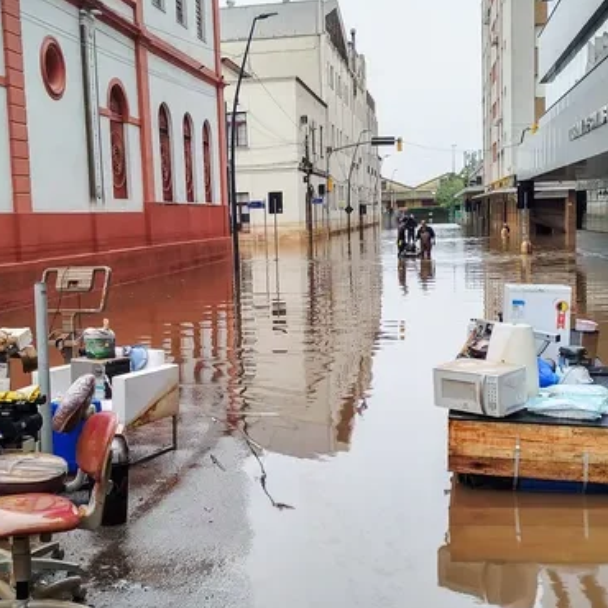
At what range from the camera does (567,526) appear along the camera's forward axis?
17.2 feet

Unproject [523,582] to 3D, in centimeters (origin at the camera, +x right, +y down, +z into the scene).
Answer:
(107, 136, 453)

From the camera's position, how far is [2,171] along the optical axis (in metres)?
16.4

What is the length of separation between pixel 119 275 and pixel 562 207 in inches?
1500

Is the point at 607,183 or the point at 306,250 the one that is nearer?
the point at 607,183

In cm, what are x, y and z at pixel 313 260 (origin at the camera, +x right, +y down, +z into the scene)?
(33, -165, 3509)

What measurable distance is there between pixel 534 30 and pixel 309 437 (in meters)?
46.8

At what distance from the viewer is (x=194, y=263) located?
27.6 meters

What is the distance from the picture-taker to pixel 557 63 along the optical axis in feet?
103

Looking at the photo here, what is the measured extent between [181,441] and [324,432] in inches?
46.8

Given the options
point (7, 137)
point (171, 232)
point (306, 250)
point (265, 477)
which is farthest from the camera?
point (306, 250)

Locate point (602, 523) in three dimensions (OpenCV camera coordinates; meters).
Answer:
(1.69, 1.25, 5.31)

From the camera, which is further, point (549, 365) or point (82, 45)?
point (82, 45)

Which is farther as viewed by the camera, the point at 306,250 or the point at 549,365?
the point at 306,250

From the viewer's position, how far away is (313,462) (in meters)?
6.79

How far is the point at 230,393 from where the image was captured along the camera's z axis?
942 centimetres

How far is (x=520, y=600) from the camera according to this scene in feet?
14.2

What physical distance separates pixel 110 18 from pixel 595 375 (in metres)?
17.6

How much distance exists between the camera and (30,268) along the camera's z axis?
1651cm

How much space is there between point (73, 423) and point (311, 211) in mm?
49931

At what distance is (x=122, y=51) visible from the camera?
22.9 meters

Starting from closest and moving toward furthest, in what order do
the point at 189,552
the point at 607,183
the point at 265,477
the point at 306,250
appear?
the point at 189,552 → the point at 265,477 → the point at 607,183 → the point at 306,250

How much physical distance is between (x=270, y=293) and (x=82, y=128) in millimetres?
5517
